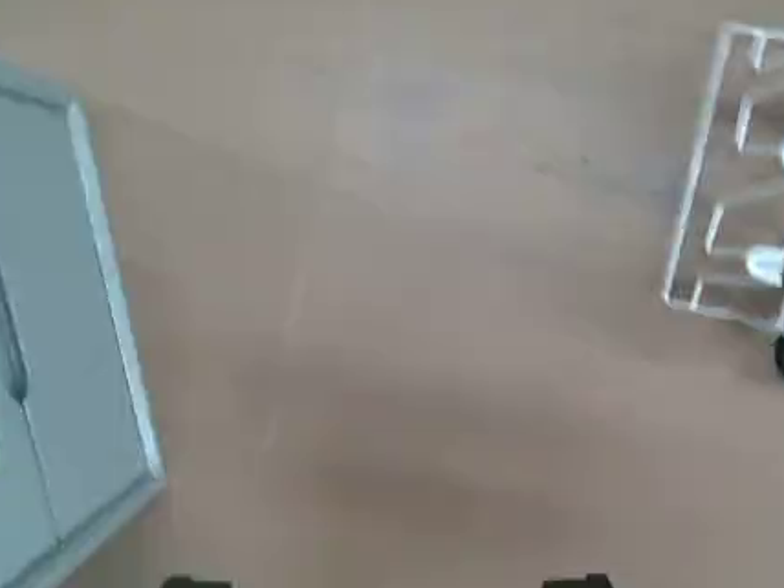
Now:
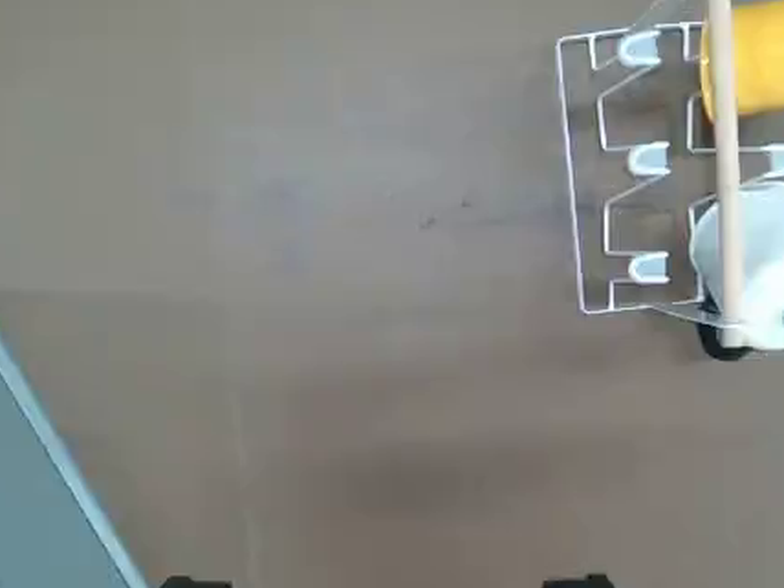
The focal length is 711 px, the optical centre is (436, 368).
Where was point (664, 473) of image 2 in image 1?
[687, 483]
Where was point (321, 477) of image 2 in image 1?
[358, 382]
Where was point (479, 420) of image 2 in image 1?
[528, 375]
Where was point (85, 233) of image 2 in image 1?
[207, 70]
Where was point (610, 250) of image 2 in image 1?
[711, 248]
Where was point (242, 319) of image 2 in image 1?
[333, 204]
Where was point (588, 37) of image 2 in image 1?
[757, 34]
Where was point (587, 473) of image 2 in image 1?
[614, 459]
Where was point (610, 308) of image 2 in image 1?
[692, 305]
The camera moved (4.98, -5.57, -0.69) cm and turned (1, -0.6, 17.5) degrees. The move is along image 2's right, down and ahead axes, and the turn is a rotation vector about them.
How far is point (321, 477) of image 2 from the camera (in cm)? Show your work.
In image 1: (358, 382)
Lens distortion: small
Without the rotation = (358, 382) rotated by (-1, 0.6, -17.5) degrees = (375, 416)
Parallax in y = 416 - 477 = -61 px
Pixels from centre = 416 - 368 = 48 px
Depth = (focal length * move down - pixels from centre * move ahead) / parallax = (711 * (-5.57) - 48 * (-0.69)) / (-61) = (-3960.27 - (-33.12)) / (-61) = -3927.15 / (-61) = 64.4 cm
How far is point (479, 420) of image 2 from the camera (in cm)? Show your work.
In image 1: (528, 375)
Lens distortion: small
Without the rotation = (528, 375) rotated by (-1, 0.6, -17.5) degrees = (535, 358)
Parallax in y = 358 - 420 = -62 px
Pixels from centre = 358 - 368 = -10 px
Depth = (focal length * move down - pixels from centre * move ahead) / parallax = (711 * (-5.57) - (-10) * (-0.69)) / (-62) = (-3960.27 - 6.9) / (-62) = -3967.17 / (-62) = 64.0 cm
